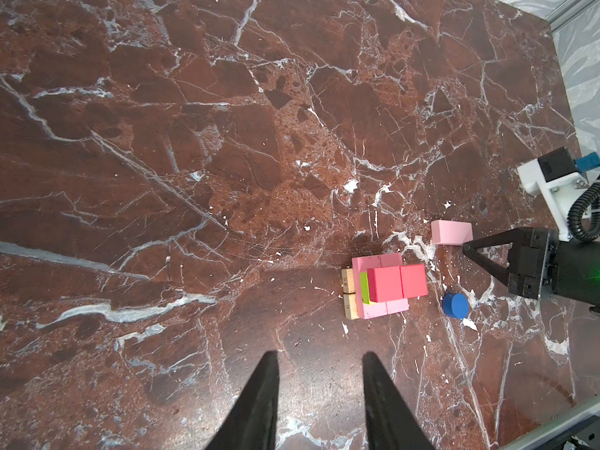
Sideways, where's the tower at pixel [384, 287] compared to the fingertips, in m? Right: 0.060 m
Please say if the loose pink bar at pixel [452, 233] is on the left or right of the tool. Right
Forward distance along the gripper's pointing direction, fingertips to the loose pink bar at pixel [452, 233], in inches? 9.5 in
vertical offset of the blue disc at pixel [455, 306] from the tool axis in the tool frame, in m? Down: 0.148 m
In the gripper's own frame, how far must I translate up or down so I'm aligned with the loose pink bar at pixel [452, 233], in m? Down: 0.078 m
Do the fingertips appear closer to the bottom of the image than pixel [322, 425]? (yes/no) No
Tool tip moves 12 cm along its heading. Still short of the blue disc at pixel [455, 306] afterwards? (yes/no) Yes
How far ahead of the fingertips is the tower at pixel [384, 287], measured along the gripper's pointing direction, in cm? 12.9 cm
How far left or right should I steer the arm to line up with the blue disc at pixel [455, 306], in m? Right: 0.173 m
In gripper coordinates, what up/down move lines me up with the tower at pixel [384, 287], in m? Down: 0.072 m
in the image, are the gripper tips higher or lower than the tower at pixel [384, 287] Lower
